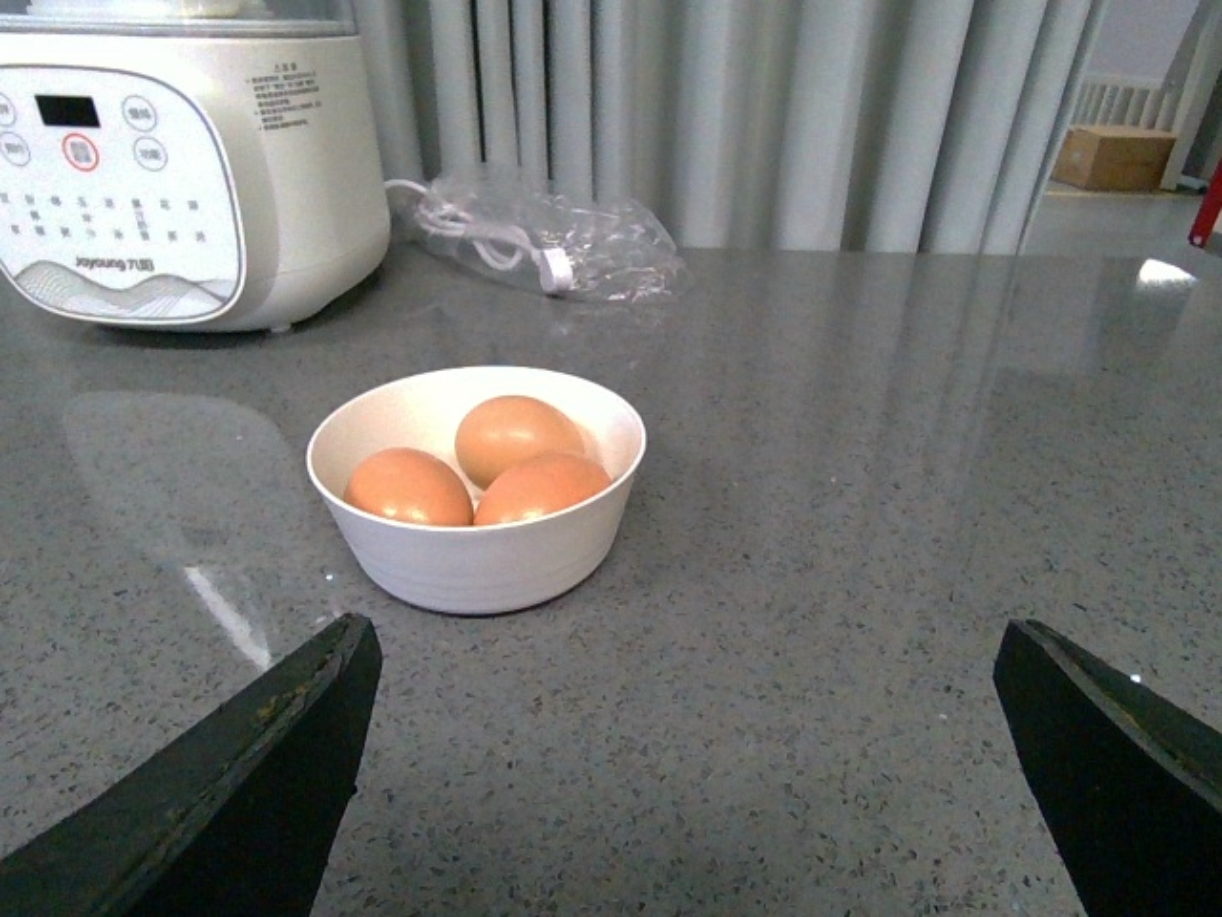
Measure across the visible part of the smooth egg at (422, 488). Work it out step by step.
True size ≈ 4.2 cm
Endpoints: (353, 471), (470, 500)
Apparent size = sqrt((470 - 353)^2 + (500 - 471)^2) = 121 px
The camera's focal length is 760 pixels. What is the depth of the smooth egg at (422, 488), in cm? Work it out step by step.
Depth = focal length * true size / apparent size = 760 * 4.2 / 121 = 26.4 cm
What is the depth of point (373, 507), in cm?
25.0
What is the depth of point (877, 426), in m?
0.389
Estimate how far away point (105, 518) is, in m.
0.307
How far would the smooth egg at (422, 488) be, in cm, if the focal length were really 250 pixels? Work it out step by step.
Depth = focal length * true size / apparent size = 250 * 4.2 / 121 = 8.7 cm
